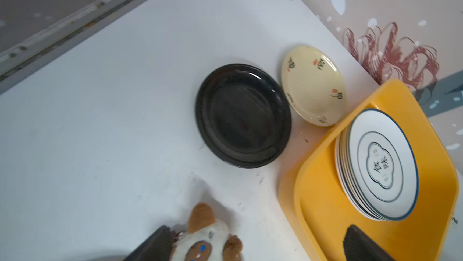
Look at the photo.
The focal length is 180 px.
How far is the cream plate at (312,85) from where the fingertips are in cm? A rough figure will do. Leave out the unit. 31
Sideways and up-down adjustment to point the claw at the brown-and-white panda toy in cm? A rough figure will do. left: 5, down: 11
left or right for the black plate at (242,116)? left
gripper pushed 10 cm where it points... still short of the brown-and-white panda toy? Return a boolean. False
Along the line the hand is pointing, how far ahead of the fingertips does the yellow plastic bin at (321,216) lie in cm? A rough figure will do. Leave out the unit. 14
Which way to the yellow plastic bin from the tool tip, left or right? right
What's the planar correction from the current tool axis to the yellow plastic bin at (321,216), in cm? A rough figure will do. right: 11, down: 16
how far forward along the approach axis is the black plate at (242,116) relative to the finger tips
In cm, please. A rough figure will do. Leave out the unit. 20
